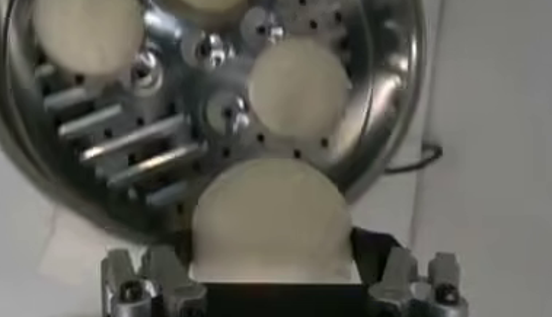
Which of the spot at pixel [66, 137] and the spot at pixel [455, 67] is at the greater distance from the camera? spot at pixel [455, 67]
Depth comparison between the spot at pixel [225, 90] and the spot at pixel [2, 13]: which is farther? spot at pixel [225, 90]
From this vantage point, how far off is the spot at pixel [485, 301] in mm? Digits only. 554
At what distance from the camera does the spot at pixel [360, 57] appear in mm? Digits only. 389
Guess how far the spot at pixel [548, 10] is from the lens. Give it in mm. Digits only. 637
